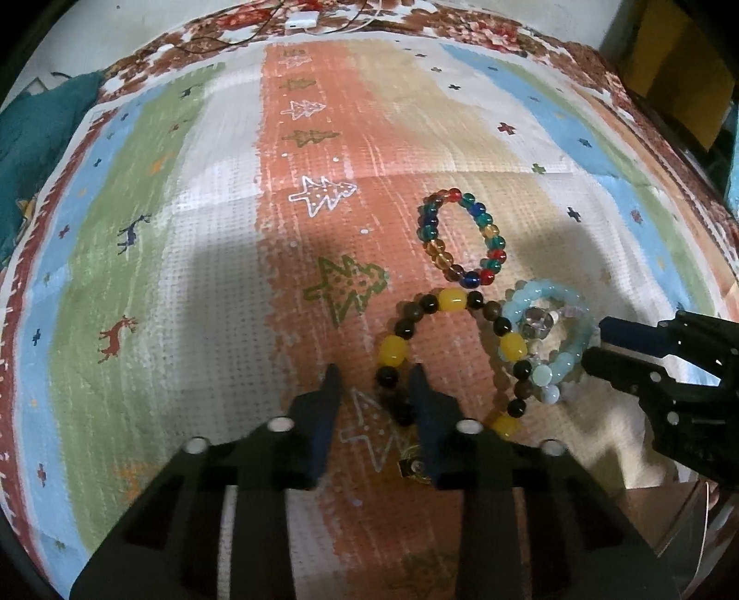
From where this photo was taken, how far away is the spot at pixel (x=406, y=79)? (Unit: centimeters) Roughly 26.2 cm
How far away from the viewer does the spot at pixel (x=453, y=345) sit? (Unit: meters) Roughly 0.133 m
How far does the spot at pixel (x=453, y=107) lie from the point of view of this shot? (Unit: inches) Roughly 9.4 in
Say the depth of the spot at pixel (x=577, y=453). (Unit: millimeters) Roughly 111 mm
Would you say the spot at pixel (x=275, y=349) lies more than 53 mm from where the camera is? Yes
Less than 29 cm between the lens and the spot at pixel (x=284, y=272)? Yes
